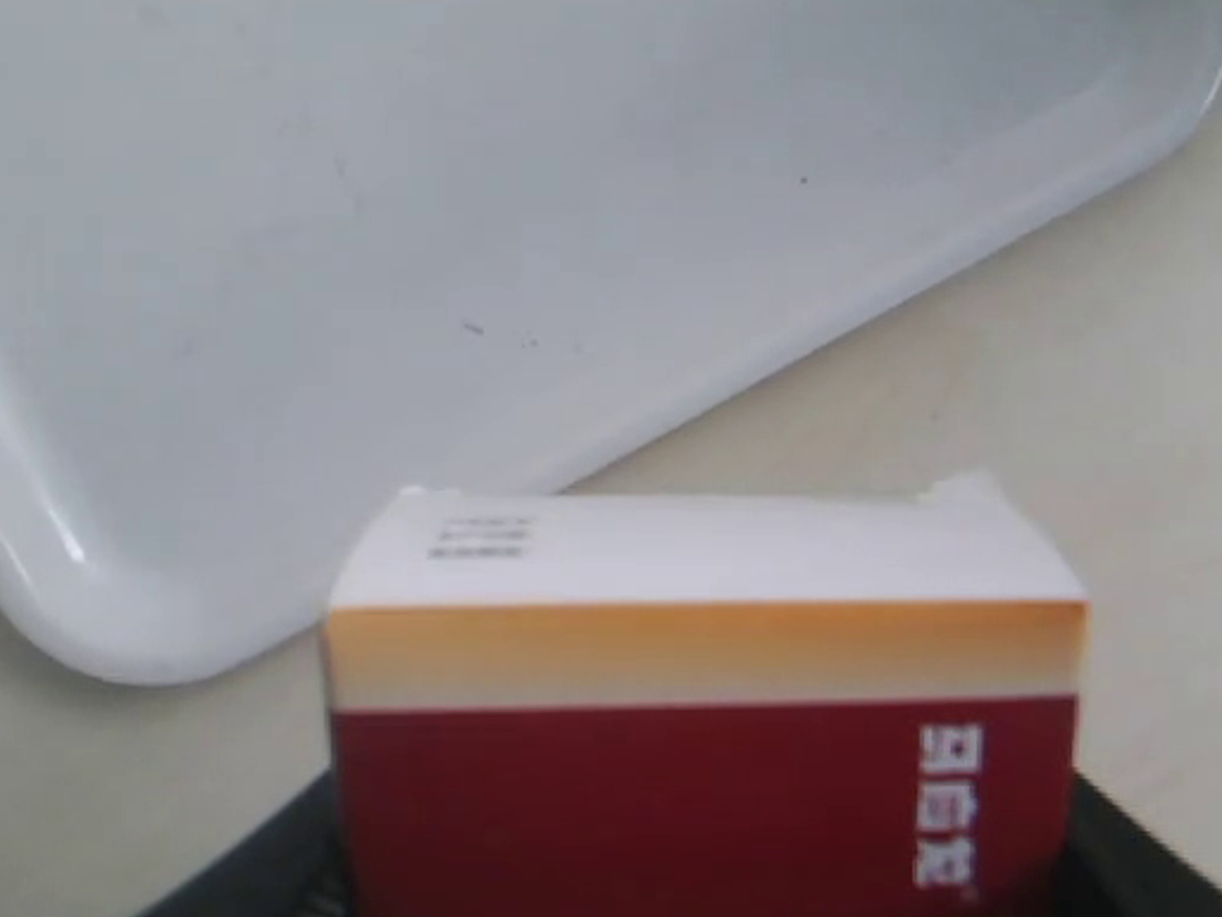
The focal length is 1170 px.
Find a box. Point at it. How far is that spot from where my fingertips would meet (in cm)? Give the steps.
Where the fingertips would meet: pixel (724, 817), depth ≈ 12.0 cm
Box: pixel (703, 772), depth ≈ 8.9 cm
Ahead = object depth - fingertip depth = 8.9 - 12.0 = -3.1 cm
Right of the fingertips ≈ -0.2 cm
Down from the fingertips ≈ -1.1 cm
Straight-line distance = √(ahead² + right² + down²) = √((-3.1)² + (-0.2)² + (-1.1)²) = 3.3 cm
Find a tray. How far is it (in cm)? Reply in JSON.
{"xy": [308, 248], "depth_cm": 22.2}
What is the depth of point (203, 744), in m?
0.225
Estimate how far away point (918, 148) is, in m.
0.234
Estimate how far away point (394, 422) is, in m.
0.225
